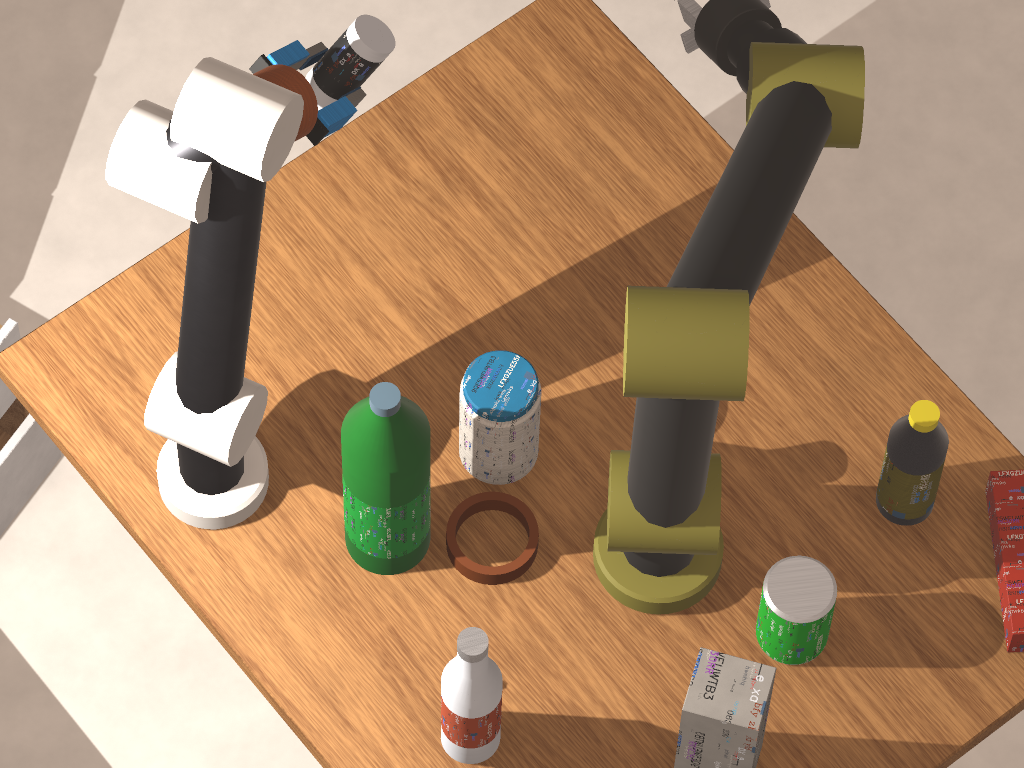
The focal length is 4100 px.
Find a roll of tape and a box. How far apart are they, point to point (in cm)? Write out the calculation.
Roll of tape: at (497, 504), depth ≈ 422.2 cm
Box: at (724, 712), depth ≈ 392.2 cm
Offset in the image plane ≈ 29.0 cm
Depth offset = 422.2 - 392.2 = 30.0 cm
Straight-line distance = sqrt(offset in the image plane^2 + depth offset^2) = sqrt(29.0^2 + 30.0^2) = 41.7 cm
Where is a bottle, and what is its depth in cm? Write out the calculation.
Position in the image: (351, 59)
Opposite edges: (316, 98), (384, 23)
Size in pixels = sqrt((384 - 316)^2 + (98 - 23)^2) = 101 px
Real size ≈ 10.1 cm
Distance = focal length * real size / size in pixels = 4100 * 10.1 / 101 = 410.0 cm
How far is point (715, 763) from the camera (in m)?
4.01
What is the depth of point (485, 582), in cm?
419.0
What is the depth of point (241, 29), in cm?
537.5
